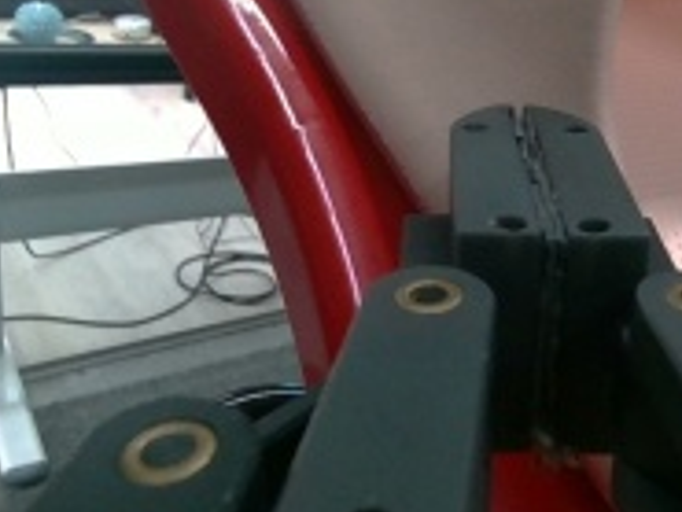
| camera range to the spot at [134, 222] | 1.8 metres. |
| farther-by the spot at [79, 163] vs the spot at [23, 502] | 0.3 metres. |
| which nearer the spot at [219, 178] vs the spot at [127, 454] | The spot at [127, 454]. |
